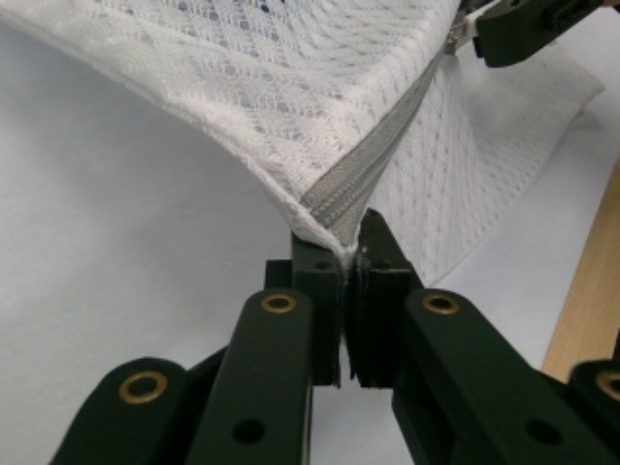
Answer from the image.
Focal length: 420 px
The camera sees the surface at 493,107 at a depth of 9.1in.
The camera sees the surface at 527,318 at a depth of 7.2in.
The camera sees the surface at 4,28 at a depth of 5.5in.
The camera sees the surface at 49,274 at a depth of 4.6in.
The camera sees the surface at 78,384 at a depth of 4.3in.
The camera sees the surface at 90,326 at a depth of 4.6in.
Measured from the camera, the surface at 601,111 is 11.0in away.
